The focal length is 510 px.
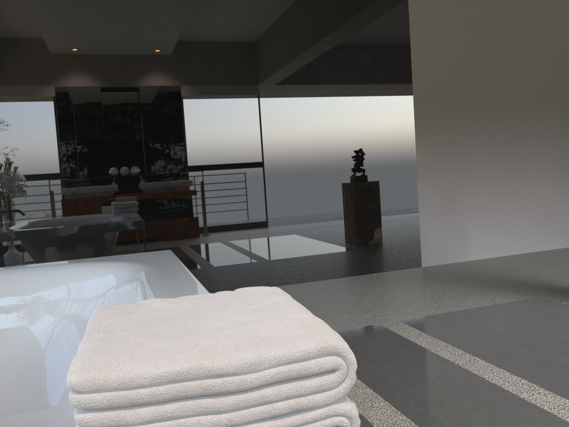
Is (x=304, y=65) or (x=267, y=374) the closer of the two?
(x=267, y=374)

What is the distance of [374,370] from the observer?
2102mm

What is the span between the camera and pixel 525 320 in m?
2.63

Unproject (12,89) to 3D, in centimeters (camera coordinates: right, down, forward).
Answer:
(-171, -78, 321)

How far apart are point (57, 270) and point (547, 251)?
4069 mm

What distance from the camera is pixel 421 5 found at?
13.4 ft

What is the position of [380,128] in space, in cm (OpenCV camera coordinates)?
(75, -67, 403)

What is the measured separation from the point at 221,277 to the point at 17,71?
1.89m

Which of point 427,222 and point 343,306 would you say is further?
point 427,222

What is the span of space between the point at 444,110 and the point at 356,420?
3.99 metres

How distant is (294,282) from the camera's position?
386 cm

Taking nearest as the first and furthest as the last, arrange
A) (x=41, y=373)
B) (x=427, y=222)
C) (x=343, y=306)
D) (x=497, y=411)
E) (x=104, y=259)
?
(x=497, y=411), (x=41, y=373), (x=104, y=259), (x=343, y=306), (x=427, y=222)

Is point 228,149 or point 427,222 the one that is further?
point 427,222

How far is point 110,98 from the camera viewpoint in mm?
3388

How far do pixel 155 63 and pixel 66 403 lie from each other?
7.75 feet

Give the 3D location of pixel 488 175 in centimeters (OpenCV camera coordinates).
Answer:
(174, -32, 437)

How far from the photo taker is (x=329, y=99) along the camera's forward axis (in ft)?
12.7

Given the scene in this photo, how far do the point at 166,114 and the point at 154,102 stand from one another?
0.11 m

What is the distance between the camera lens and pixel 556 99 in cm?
457

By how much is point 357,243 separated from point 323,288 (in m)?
0.54

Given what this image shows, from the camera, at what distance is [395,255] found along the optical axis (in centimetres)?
413

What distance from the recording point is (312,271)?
12.8ft

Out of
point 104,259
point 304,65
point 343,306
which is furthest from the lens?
point 304,65
